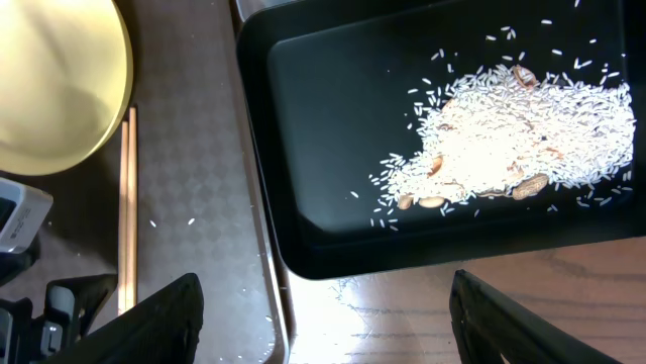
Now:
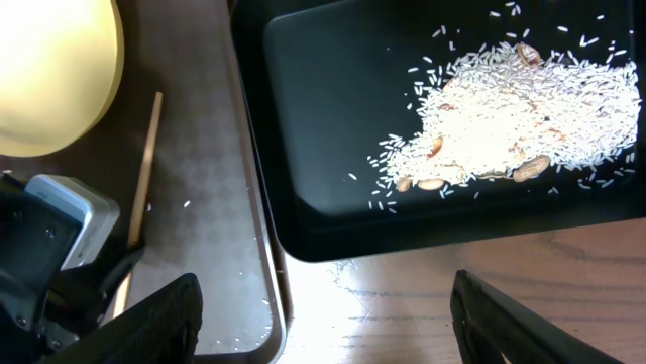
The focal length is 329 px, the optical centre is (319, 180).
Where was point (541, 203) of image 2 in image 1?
[541, 221]
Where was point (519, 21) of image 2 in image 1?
[514, 45]
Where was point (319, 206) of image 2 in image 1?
[321, 224]
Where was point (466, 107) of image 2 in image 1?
[465, 127]
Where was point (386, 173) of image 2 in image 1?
[387, 191]
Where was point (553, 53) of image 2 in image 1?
[548, 75]
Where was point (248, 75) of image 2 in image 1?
[253, 97]
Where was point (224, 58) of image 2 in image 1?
[229, 80]
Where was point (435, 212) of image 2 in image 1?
[436, 230]
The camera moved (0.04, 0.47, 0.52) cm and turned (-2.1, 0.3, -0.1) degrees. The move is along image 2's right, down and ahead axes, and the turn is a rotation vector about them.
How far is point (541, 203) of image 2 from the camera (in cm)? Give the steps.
Same point in image 1: (541, 221)
Lens distortion: small
With the camera's turn undone = (541, 221) rotated by (2.1, -0.3, 0.1) degrees = (538, 209)
Parallax in y = 209 - 203 = 6 px, too small to triangulate
Depth: about 24.2 cm
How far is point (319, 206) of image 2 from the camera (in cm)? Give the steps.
Same point in image 1: (321, 224)
Lens distortion: small
With the camera's turn undone = (321, 224) rotated by (2.1, -0.3, 0.1) degrees = (319, 212)
Parallax in y = 212 - 206 = 6 px, too small to triangulate
Depth: about 26.3 cm
